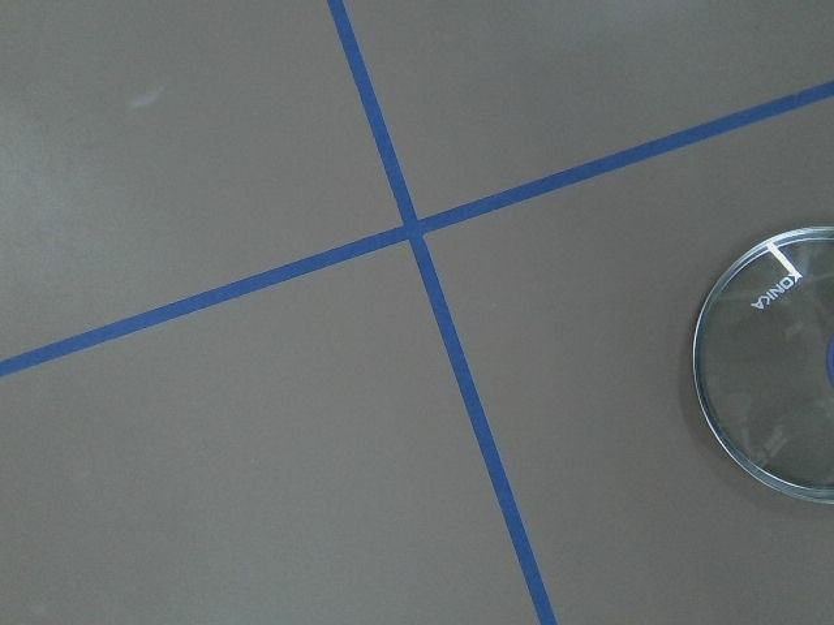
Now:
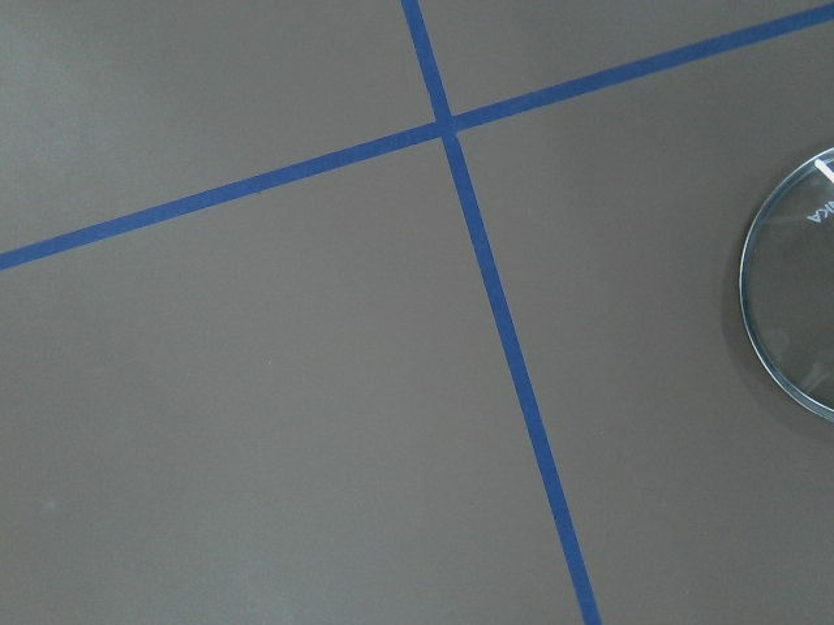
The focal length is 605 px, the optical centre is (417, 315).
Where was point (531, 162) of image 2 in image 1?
[493, 259]
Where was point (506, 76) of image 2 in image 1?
[466, 181]
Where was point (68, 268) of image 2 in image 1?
[56, 376]
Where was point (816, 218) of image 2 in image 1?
[759, 305]
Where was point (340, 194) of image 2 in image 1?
[316, 296]
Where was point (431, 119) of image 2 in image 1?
[399, 223]
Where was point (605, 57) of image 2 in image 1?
[556, 162]
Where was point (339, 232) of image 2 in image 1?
[316, 331]
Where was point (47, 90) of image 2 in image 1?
[35, 207]
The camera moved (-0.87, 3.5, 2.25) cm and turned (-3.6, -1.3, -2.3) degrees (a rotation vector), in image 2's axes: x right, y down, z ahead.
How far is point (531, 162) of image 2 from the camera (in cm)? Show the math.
Match in image 1: (493, 259)
Lens distortion: small
Without the rotation = (493, 259) rotated by (3.6, 1.3, 2.3) degrees = (511, 224)
Shift in y = 224 - 162 = 62 px
Pixels from centre = 224 - 315 = -91 px
Depth = (focal length × move down - pixels from centre × move ahead) / shift = (605 × 3.5 - (-91) × 2.25) / 62 = (2117.5 - (-204.75)) / 62 = 2322.25 / 62 = 37.5 cm
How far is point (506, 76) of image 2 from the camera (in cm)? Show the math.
Match in image 1: (466, 181)
Lens distortion: small
Without the rotation = (466, 181) rotated by (3.6, 1.3, 2.3) degrees = (487, 143)
Shift in y = 143 - 76 = 67 px
Pixels from centre = 143 - 315 = -172 px
Depth = (focal length × move down - pixels from centre × move ahead) / shift = (605 × 3.5 - (-172) × 2.25) / 67 = (2117.5 - (-387)) / 67 = 2504.5 / 67 = 37.4 cm
